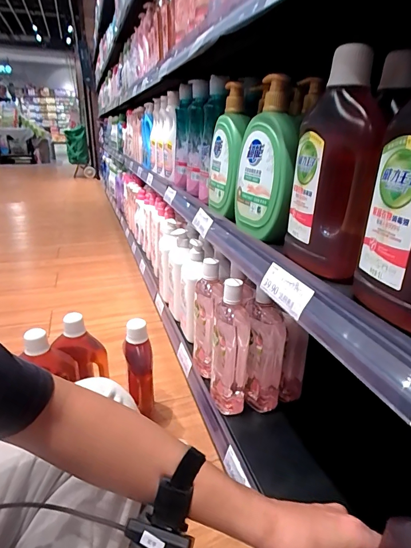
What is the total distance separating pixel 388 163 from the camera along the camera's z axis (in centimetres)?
32.4

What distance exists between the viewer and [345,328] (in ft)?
1.182

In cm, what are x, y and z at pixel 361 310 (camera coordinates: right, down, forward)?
(15.6, 3.7, 35.3)

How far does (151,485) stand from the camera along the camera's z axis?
1.190ft

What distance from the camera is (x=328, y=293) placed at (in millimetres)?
395

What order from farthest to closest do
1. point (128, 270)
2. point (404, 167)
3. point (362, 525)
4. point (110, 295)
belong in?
point (128, 270), point (110, 295), point (362, 525), point (404, 167)

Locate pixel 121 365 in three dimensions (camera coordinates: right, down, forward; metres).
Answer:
(-0.249, 0.271, 1.052)

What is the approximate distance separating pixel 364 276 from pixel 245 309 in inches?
12.74

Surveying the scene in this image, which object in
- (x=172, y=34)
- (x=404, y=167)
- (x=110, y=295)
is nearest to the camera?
(x=404, y=167)

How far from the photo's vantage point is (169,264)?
1018 millimetres

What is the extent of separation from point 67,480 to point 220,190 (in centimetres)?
52.2

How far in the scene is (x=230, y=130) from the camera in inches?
24.57

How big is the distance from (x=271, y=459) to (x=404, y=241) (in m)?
0.455

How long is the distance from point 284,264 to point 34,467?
16.65 inches

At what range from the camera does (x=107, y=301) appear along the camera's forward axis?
1419 millimetres

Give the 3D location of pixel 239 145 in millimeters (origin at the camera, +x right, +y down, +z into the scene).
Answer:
(59, -222, 612)

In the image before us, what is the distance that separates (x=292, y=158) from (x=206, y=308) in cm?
35.3

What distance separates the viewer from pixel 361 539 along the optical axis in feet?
1.154

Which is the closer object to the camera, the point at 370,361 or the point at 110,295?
the point at 370,361

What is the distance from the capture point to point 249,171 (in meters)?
0.568

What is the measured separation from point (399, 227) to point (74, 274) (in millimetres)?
1574

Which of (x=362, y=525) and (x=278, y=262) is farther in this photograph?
(x=278, y=262)

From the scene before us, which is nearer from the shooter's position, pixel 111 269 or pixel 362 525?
pixel 362 525
